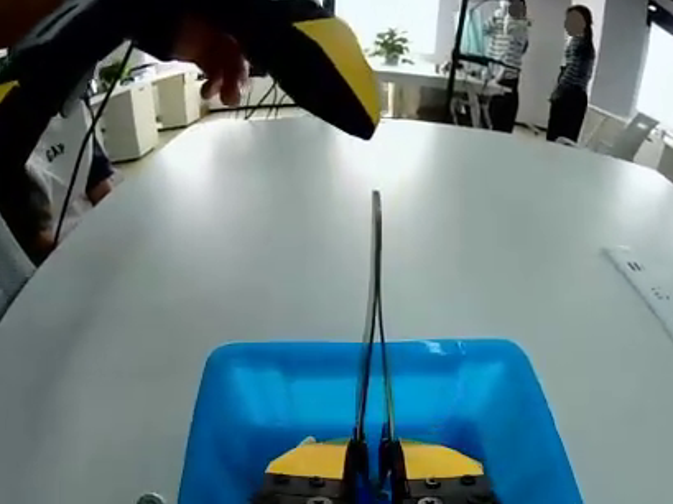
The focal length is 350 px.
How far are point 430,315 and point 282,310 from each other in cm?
9.3

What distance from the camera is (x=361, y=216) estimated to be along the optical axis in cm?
31.4

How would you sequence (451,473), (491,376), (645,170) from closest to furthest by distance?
(451,473) → (491,376) → (645,170)

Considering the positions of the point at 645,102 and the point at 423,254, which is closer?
the point at 423,254

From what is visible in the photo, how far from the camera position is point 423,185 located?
1.246 ft

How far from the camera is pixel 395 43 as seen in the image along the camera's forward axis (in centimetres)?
263.7

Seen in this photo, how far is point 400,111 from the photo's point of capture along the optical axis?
2951mm

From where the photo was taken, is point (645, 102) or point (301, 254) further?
point (645, 102)

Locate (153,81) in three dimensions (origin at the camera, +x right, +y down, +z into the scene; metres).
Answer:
(-2.096, -1.940, 3.197)

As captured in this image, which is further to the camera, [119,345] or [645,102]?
[645,102]

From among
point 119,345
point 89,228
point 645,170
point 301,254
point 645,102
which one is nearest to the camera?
point 119,345

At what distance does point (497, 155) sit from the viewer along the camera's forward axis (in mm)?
504

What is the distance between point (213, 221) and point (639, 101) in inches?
191.96

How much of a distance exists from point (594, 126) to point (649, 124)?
72.70 inches

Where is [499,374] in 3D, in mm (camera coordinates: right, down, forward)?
(65, 49, 122)

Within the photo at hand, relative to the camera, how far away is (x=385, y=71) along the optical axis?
1926mm

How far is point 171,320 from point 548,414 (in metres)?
0.21

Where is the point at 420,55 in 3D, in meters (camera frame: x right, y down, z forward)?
(0.859, -2.220, 3.360)

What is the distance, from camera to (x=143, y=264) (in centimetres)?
25.5

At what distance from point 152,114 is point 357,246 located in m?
3.60

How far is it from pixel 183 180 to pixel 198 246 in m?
0.17

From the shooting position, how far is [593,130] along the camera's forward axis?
107.21 inches

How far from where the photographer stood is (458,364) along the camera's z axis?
0.12 meters
